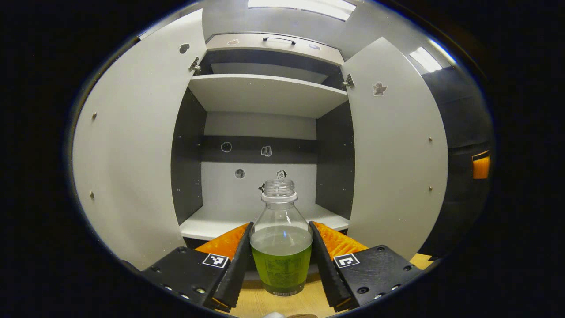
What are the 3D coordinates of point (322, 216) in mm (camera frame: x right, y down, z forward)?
(124, 208, 439)

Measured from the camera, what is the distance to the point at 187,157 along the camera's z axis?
336 mm

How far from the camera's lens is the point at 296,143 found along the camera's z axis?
0.575 metres

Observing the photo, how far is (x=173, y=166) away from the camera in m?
0.253

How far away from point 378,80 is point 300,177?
0.489 meters

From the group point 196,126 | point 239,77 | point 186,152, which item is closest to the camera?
point 239,77

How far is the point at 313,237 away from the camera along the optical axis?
11.8 cm

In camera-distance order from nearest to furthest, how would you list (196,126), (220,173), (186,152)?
(186,152), (196,126), (220,173)

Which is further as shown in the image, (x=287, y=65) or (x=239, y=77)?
(x=287, y=65)

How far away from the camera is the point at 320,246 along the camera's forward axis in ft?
0.301

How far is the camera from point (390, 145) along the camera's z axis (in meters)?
0.240

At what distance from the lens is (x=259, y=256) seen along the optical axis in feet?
0.328

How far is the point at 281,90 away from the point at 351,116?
21.9cm

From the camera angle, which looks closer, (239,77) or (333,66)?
(239,77)

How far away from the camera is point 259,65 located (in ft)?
1.241

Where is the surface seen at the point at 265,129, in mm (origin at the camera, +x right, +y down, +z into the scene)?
(-78, -144, 539)

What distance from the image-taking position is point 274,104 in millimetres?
452

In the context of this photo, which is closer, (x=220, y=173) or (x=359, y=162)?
(x=359, y=162)

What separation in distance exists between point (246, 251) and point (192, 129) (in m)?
0.407

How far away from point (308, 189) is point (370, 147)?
0.357 meters

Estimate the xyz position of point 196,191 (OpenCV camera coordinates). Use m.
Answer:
(-0.304, 0.114, 0.412)

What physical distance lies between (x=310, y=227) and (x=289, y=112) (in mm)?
495

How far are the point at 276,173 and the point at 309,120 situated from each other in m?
0.290
